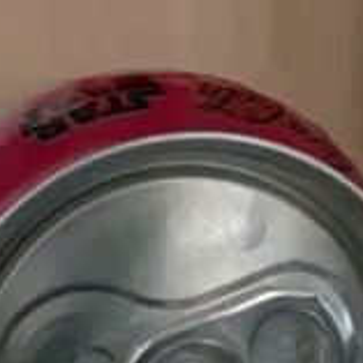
the point at (47,206) depth (from camera)	3.0 inches.
closer to viewer the point at (188,42) vs the point at (259,276)	The point at (259,276).
straight-line distance the point at (176,197) to the point at (259,276)	0.5 inches.
